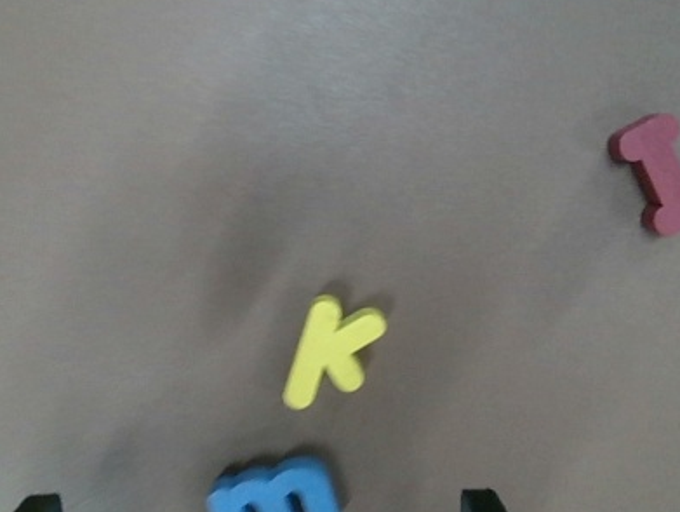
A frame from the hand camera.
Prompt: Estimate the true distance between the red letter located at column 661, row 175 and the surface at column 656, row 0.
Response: 4.9cm

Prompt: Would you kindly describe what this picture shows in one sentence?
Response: The picture shows a yellow letter K, a partly visible blue letter and a partly visible dark pink or red letter on a plain greyish-brown surface, with dark gripper tips at the bottom edge.

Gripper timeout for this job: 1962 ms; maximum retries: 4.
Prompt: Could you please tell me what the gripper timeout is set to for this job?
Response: It is 1962 ms.

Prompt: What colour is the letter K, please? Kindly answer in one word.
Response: Yellow

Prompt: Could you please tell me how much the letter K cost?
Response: I'm sorry, but the price of the letter K can't be told from the photo.

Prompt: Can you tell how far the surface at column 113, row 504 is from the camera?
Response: 21.0cm

